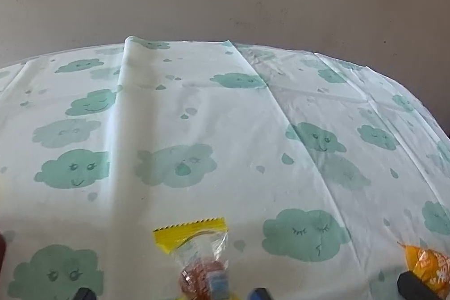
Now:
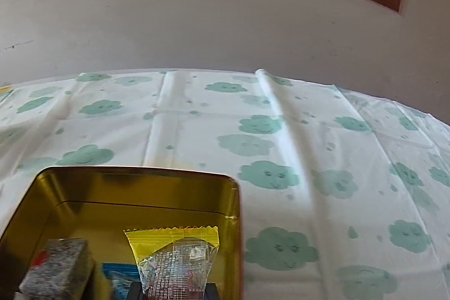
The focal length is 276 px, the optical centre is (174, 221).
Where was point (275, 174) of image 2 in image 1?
[84, 166]
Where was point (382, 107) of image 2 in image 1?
[297, 59]
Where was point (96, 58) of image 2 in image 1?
[9, 54]
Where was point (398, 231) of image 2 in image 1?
[284, 227]
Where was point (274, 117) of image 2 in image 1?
[115, 88]
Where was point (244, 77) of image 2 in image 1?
[110, 48]
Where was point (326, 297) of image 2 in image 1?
out of view
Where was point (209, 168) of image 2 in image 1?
[8, 172]
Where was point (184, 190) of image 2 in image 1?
out of view
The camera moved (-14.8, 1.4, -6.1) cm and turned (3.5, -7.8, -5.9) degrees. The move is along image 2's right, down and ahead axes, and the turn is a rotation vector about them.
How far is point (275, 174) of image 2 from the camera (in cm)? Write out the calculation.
In image 1: (84, 166)
Lens distortion: too large to triangulate
Estimated depth ≈ 28.0 cm
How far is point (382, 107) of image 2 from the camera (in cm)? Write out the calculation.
In image 1: (297, 59)
Lens distortion: too large to triangulate
Estimated depth ≈ 39.8 cm
